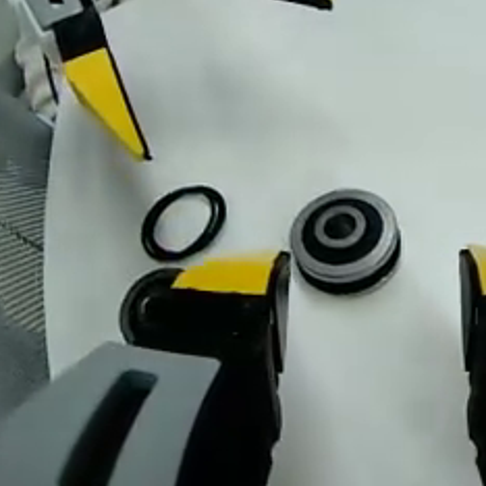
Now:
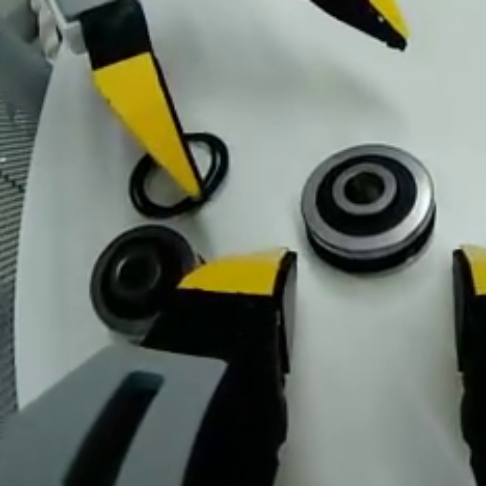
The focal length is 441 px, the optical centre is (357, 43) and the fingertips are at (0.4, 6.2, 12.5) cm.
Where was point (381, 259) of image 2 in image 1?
[356, 282]
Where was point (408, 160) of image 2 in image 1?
[376, 202]
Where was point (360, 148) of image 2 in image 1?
[336, 192]
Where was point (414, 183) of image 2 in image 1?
[381, 221]
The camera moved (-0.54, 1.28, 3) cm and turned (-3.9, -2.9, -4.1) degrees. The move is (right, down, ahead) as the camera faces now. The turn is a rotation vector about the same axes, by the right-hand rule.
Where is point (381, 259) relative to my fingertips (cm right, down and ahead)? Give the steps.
Same point in image 1: (356, 282)
Lens distortion: too large to triangulate
Depth by eye ≈ 12.1 cm
Right of the camera ≈ 0.7 cm
Down from the camera ≈ 6.5 cm
From the fingertips = (right, down, depth) - fingertips = (0.7, 6.5, 12.1) - (0.4, 6.2, 12.5) = (0.3, 0.3, -0.4) cm
Between the fingers? yes
